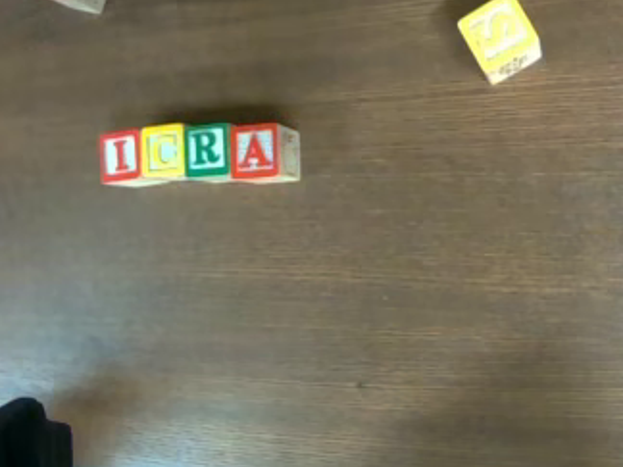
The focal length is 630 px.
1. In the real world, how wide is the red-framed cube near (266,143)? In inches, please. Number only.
1.6
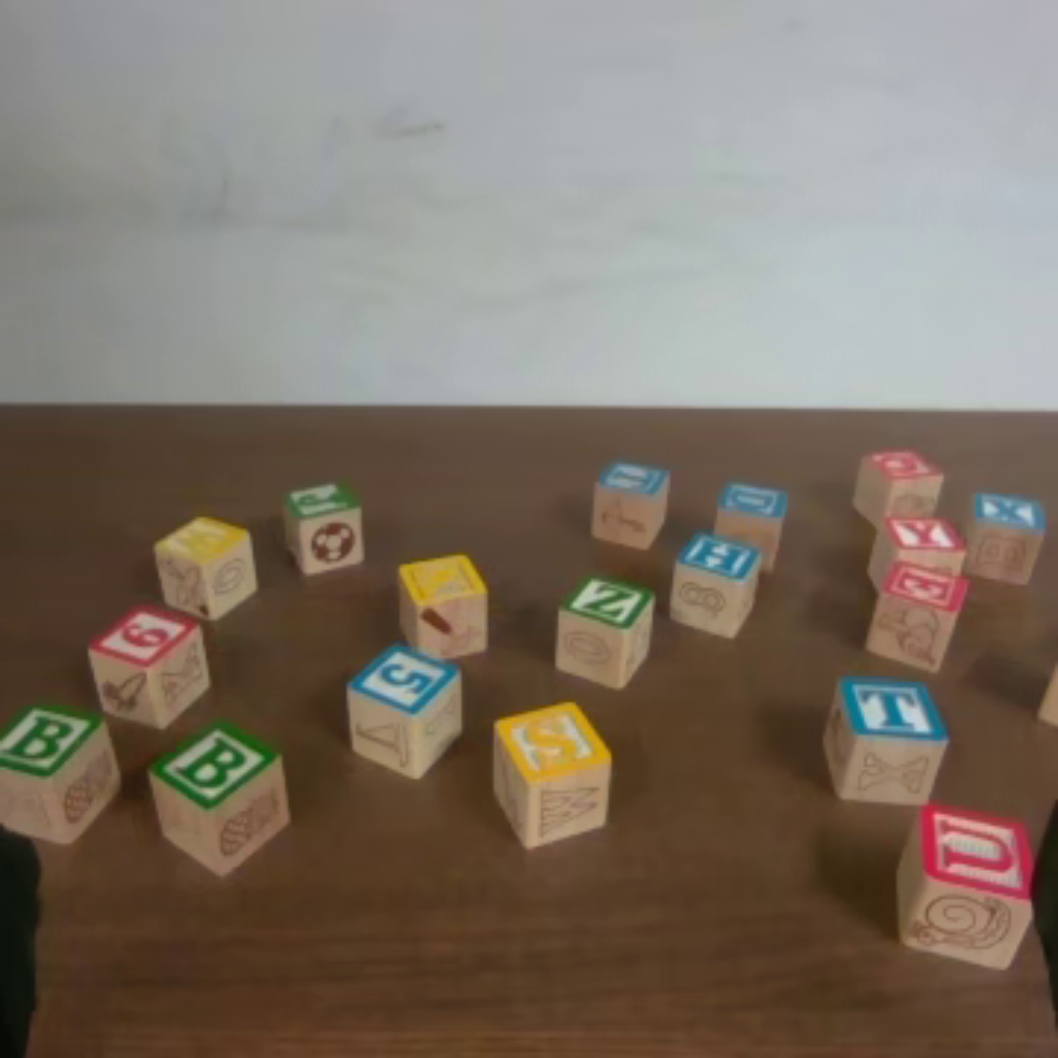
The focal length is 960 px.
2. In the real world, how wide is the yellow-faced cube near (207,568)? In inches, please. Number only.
1.6
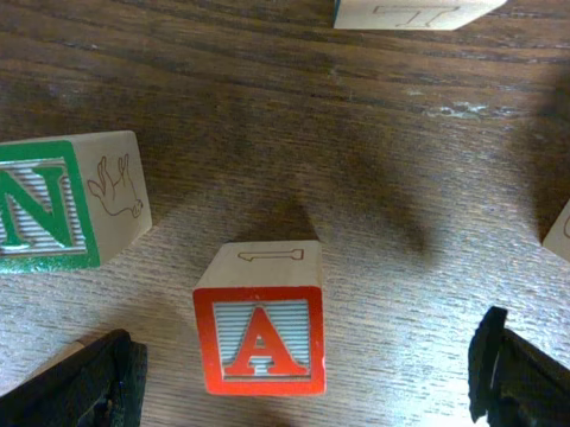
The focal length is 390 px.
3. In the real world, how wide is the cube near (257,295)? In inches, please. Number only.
1.2
